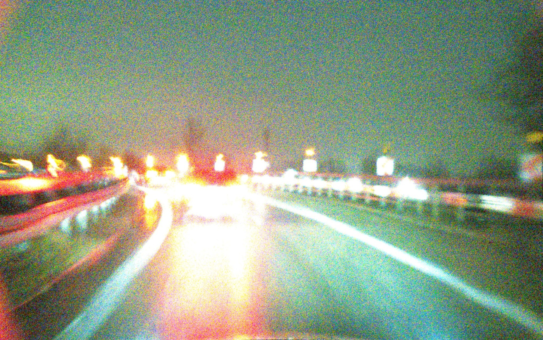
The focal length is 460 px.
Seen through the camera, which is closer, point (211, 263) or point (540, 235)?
point (211, 263)

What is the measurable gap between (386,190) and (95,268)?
39.4 ft

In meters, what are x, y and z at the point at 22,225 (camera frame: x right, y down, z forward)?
(-3.27, 0.72, 5.88)

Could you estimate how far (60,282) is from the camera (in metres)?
5.93

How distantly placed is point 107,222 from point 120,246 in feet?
9.31

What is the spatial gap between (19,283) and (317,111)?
20.7 metres

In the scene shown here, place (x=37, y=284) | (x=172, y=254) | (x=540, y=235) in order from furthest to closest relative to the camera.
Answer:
1. (x=540, y=235)
2. (x=172, y=254)
3. (x=37, y=284)

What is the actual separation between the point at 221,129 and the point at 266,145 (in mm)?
8053

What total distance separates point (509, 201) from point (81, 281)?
8934mm

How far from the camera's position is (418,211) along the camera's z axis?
14.5 metres

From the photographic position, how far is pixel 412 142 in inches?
682

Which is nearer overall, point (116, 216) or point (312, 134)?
point (116, 216)

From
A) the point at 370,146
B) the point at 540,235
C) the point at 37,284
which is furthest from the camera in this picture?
the point at 370,146

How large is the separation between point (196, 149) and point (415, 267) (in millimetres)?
40834

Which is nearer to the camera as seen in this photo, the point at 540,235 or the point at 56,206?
the point at 56,206

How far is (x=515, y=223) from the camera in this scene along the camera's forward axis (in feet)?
32.6

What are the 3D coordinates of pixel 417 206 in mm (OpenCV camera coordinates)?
(4684, 1239, 15098)

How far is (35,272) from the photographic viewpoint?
19.6ft

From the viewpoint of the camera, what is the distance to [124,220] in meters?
11.3

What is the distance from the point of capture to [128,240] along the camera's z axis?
8.92 meters

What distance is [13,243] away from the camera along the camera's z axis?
6789 mm

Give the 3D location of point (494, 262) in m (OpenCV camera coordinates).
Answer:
(3.50, 1.45, 7.32)

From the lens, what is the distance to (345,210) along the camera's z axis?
15.6 meters
